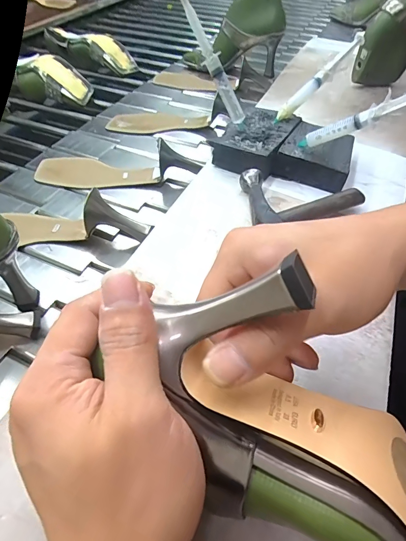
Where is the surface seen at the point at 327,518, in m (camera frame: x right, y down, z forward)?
(0.053, 0.106, 0.152)

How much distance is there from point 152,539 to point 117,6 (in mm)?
1544

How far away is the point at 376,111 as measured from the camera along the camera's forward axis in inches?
14.15

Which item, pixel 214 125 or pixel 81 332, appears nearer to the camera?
pixel 81 332

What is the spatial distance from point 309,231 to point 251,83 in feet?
2.252

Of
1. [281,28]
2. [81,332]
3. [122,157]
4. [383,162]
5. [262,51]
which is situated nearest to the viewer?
[81,332]

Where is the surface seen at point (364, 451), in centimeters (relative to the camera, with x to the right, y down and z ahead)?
(7.5, 8.4, 16.4)

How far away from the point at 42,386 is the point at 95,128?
0.603m

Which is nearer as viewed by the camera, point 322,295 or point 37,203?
point 322,295

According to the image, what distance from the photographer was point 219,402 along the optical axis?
0.526ft

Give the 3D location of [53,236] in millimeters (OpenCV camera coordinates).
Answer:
(-188, -42, 446)

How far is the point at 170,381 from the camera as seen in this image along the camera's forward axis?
16.2 centimetres

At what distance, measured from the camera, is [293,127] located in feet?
1.536

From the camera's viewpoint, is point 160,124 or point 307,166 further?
point 160,124

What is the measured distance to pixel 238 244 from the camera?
7.84 inches

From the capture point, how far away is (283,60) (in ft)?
3.014

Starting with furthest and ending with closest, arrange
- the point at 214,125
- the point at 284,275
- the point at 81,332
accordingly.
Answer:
the point at 214,125 > the point at 81,332 > the point at 284,275

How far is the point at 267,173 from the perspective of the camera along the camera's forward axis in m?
0.451

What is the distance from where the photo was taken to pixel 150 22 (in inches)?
46.27

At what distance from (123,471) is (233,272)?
0.112 metres

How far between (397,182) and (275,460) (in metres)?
0.417

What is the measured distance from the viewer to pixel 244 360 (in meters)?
0.156
